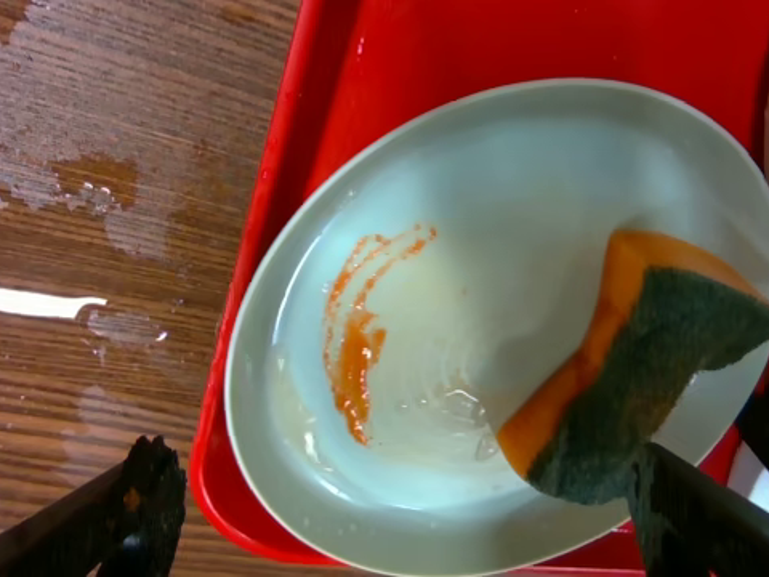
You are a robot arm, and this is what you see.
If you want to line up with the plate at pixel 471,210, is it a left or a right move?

right

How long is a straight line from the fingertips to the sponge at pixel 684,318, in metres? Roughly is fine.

about 0.10 m

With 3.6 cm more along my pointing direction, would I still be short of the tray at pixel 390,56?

yes

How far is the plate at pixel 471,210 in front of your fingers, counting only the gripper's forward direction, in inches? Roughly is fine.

about 3 in

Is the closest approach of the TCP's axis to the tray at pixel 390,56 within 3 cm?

no

